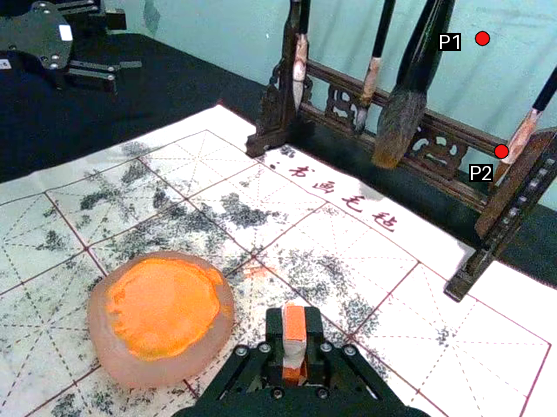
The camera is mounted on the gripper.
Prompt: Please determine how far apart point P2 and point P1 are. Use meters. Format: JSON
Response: {"answer_m": 0.164}

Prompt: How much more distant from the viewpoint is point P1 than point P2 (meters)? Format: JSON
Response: {"answer_m": 0.095}

